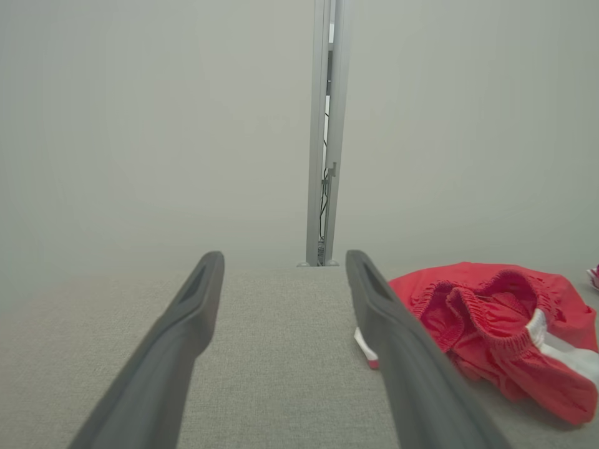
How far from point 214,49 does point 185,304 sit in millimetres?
688

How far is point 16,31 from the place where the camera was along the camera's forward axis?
0.588 meters

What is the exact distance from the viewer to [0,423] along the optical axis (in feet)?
0.718

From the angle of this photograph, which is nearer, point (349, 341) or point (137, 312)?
point (349, 341)

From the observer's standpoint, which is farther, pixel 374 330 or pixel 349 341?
pixel 349 341

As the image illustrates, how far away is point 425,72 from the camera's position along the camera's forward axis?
682 millimetres

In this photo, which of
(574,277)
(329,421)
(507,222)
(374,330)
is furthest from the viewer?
(507,222)

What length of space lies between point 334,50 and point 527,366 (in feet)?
2.161

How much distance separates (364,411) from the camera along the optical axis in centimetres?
24.1

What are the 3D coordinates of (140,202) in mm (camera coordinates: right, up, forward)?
(-380, 52, 721)

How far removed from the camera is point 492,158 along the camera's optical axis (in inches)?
29.52

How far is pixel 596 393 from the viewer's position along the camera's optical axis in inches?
8.63

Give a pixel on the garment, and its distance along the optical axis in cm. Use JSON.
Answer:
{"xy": [505, 331], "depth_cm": 23.0}

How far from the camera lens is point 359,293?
89mm

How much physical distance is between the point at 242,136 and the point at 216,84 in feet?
0.383

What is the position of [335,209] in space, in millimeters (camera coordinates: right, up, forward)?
(89, 38, 776)

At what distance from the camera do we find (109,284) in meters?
0.439

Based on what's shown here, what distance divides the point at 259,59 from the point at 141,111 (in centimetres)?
27.6
